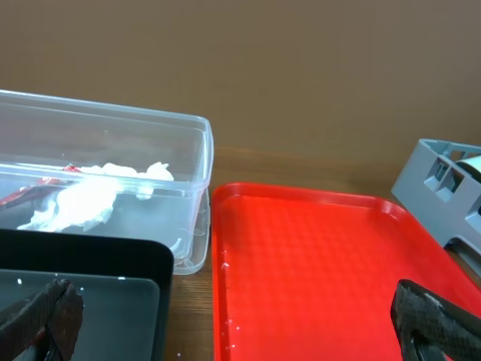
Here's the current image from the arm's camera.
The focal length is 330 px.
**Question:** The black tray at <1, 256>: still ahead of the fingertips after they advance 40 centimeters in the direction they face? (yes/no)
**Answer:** no

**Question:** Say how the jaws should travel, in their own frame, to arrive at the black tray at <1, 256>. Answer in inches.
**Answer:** left by 8.2 inches, down by 4.5 inches, forward by 6.2 inches

